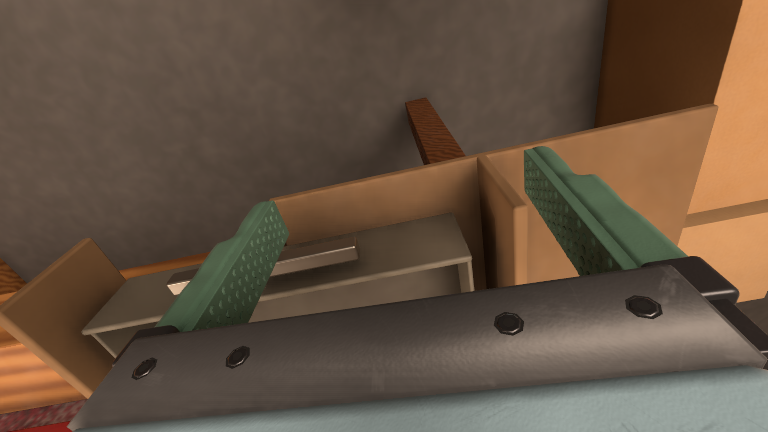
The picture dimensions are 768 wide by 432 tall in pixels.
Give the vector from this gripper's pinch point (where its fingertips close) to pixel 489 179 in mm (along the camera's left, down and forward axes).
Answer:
(-61, -14, 62)

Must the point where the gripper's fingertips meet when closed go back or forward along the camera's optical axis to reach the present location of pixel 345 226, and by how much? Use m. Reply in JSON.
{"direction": "forward", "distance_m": 0.112}

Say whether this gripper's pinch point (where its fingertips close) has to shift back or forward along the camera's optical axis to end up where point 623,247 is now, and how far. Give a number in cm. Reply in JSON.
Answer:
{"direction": "back", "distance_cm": 7.1}

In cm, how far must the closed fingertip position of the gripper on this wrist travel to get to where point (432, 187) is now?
10.2

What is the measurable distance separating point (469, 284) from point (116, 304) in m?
0.257

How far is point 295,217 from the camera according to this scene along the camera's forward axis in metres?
0.258

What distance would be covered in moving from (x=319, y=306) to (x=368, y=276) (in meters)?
0.100

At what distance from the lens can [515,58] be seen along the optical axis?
0.880 m

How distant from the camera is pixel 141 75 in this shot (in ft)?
2.839

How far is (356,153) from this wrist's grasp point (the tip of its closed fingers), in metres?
0.866

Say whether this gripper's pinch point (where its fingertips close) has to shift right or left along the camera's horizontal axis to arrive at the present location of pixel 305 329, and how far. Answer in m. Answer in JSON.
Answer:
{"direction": "left", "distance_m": 0.021}

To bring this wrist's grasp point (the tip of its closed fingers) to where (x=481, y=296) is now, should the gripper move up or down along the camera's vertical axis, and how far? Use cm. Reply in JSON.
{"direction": "down", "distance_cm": 2.4}

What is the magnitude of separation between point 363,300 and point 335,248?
9.5 centimetres

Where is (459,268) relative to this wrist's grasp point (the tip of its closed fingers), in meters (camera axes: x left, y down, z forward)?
(-0.055, 0.051, 0.116)

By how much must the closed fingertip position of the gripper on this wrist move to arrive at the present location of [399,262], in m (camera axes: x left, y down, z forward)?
(-0.005, 0.040, 0.068)

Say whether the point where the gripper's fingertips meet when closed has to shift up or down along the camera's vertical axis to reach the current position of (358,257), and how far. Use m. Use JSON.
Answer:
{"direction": "down", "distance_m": 0.036}

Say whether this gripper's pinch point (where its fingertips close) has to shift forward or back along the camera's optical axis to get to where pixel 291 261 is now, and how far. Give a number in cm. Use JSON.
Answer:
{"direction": "forward", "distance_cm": 6.4}

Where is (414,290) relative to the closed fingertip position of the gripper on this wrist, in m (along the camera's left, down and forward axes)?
(-0.021, 0.073, 0.137)

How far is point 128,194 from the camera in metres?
1.035

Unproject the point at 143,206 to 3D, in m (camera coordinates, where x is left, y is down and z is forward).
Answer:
(0.753, -0.030, 1.059)
